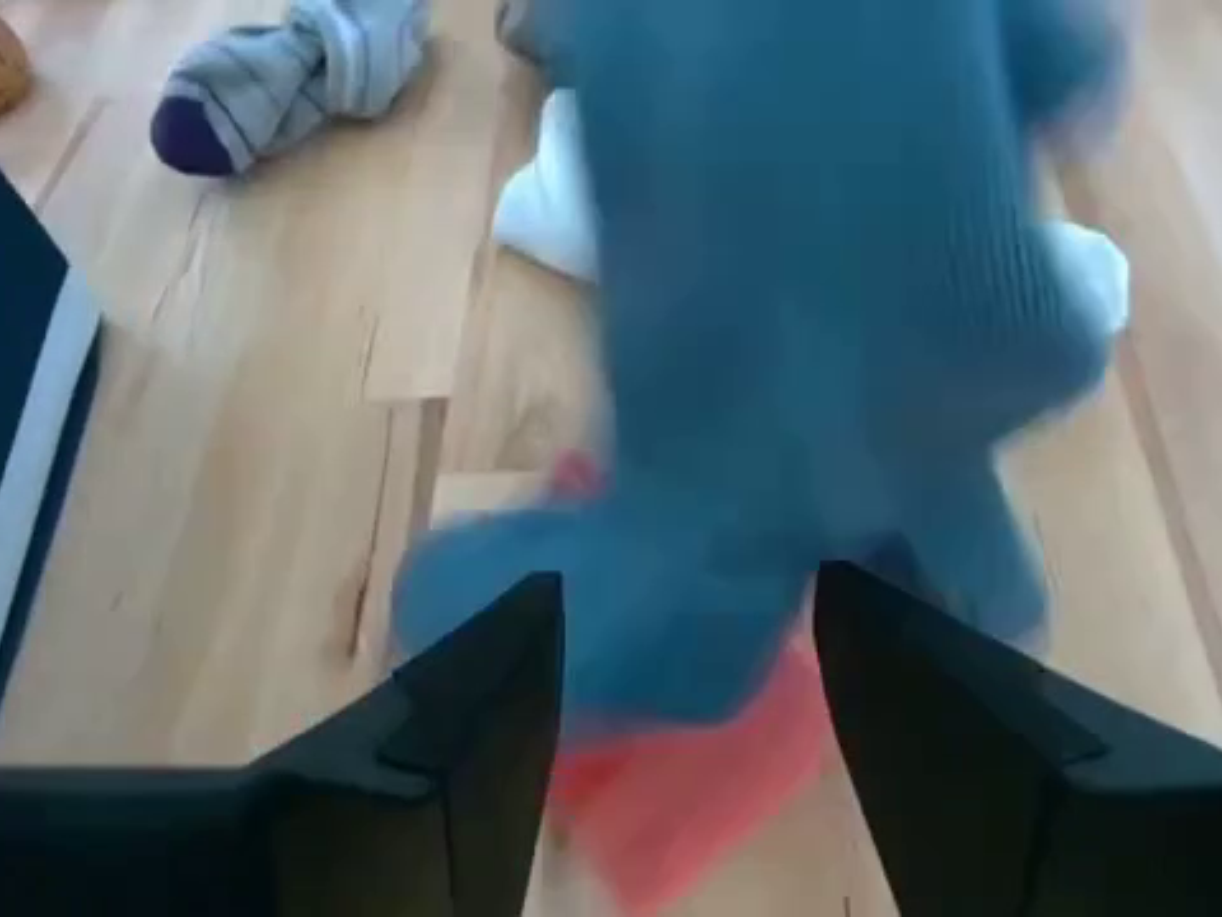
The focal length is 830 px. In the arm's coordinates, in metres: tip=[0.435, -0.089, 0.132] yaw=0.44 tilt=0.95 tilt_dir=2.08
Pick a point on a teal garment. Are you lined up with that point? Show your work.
Teal garment: pixel (846, 332)
Going straight down, the gripper lands at: (701, 641)
Error right in the picture ≈ 0.018 m
Error up in the picture ≈ 0.020 m
Picture right, in the arm's axes = (cos(yaw), sin(yaw)) = (cos(0.44), sin(0.44)) = (0.905, 0.426)
Picture up, in the arm's axes = (-sin(yaw), cos(yaw)) = (-0.426, 0.905)
Move = error right × picture right + error up × picture up = 0.018 × (0.905, 0.426) + 0.020 × (-0.426, 0.905) = (0.008, 0.026) m
Target = tip + move = (0.435, -0.089) + (0.008, 0.026) = (0.443, -0.063) m
Length of the move = √(0.008² + 0.026²) = 0.027 m
Lined up (within 0.02 m)? 0.027 ≥ 0.02, so no
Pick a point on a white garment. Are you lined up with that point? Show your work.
White garment: pixel (546, 205)
Going straight down, the gripper lands at: (701, 641)
Error right in the picture ≈ -0.047 m
Error up in the picture ≈ 0.199 m
Picture right, in the arm's axes = (cos(yaw), sin(yaw)) = (cos(0.44), sin(0.44)) = (0.905, 0.426)
Picture up, in the arm's axes = (-sin(yaw), cos(yaw)) = (-0.426, 0.905)
Move = error right × picture right + error up × picture up = -0.047 × (0.905, 0.426) + 0.199 × (-0.426, 0.905) = (-0.127, 0.160) m
Target = tip + move = (0.435, -0.089) + (-0.127, 0.160) = (0.308, 0.071) m
Length of the move = √((-0.127)² + 0.160²) = 0.204 m
Lined up (within 0.02 m)? 0.204 ≥ 0.02, so no
